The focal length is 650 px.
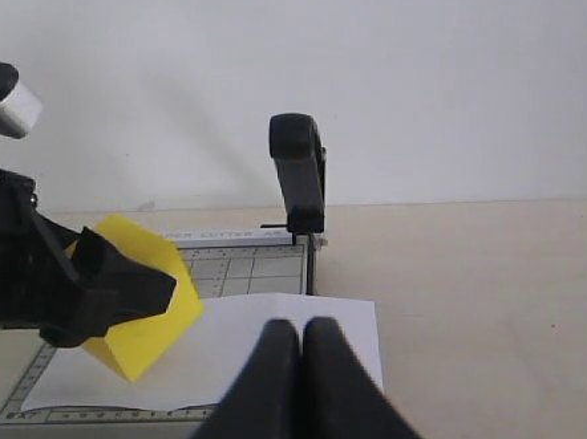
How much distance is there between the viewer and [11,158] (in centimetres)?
71.1

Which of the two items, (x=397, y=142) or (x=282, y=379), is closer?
(x=282, y=379)

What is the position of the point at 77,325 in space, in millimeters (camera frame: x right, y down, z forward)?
(-94, 46, 293)

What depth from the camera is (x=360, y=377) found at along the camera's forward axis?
0.096m

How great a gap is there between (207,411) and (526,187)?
17.14 inches

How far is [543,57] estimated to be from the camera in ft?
1.999

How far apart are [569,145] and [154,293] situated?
47.2 centimetres

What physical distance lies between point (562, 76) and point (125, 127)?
1.432 ft

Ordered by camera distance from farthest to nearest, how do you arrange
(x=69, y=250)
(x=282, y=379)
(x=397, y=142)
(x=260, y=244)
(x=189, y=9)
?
(x=397, y=142)
(x=189, y=9)
(x=260, y=244)
(x=69, y=250)
(x=282, y=379)

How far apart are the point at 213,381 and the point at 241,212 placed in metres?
0.316

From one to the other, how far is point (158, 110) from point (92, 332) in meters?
0.405

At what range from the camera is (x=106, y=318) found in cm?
30.6

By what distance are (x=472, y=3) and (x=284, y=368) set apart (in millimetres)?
564

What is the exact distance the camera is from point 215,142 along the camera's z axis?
68.1 centimetres

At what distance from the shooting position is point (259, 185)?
2.299 feet

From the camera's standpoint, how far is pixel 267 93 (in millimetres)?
650

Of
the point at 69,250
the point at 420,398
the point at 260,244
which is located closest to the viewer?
the point at 69,250

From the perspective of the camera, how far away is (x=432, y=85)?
2.072 feet

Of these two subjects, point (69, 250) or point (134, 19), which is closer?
point (69, 250)

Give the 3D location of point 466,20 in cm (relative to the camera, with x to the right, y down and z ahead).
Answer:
(16.0, -18.4, 59.9)

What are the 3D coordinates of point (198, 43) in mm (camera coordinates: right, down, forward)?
(-92, -172, 631)

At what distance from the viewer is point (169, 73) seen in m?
0.649

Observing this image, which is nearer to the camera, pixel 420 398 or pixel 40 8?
pixel 420 398
